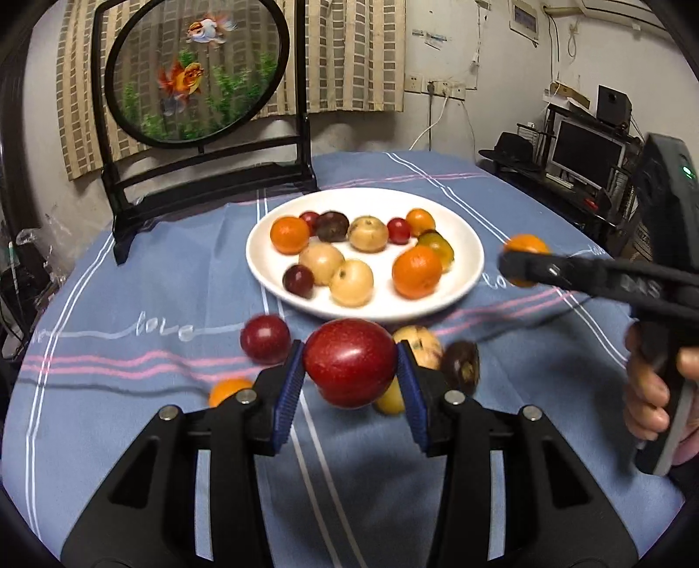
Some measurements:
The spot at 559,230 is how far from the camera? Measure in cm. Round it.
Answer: 35 centimetres
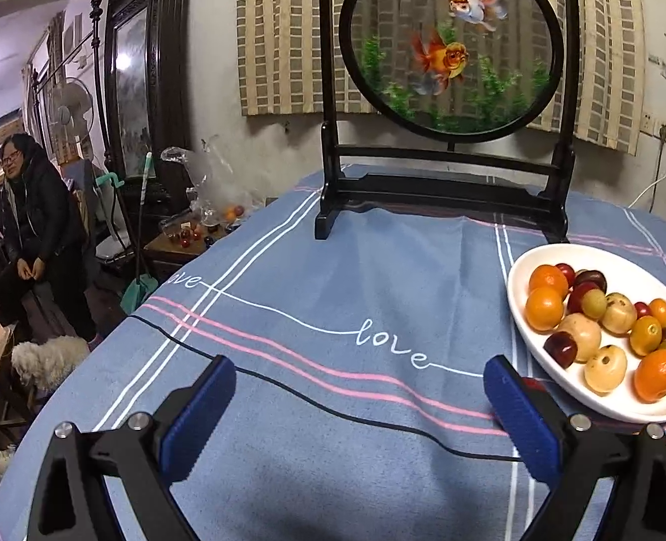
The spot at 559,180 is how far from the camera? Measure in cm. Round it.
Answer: 34 centimetres
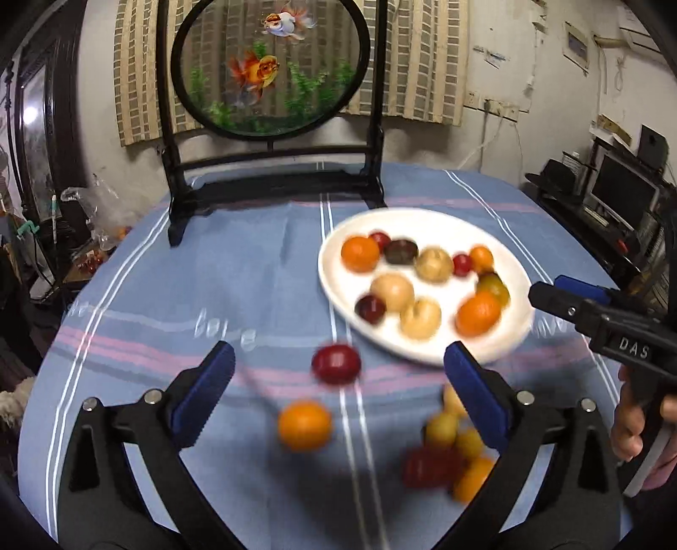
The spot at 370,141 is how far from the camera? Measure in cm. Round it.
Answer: 40 centimetres
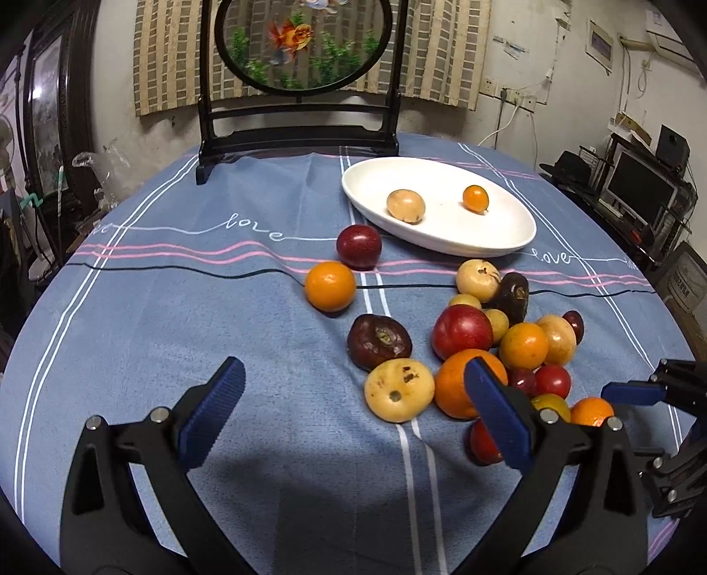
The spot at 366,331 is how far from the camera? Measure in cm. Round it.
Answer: 17 centimetres
